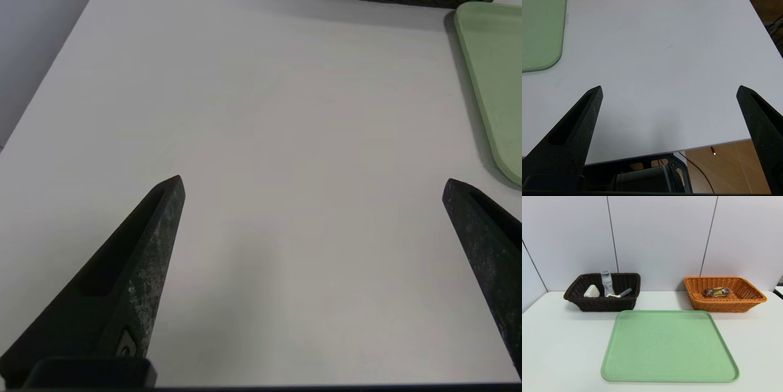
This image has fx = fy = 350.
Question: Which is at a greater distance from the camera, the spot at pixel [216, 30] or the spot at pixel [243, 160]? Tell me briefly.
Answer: The spot at pixel [216, 30] is deeper.

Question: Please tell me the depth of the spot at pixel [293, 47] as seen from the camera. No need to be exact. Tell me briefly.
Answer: I'd estimate 0.37 m.

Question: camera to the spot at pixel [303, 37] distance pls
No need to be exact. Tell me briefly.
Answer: Close to 0.38 m.

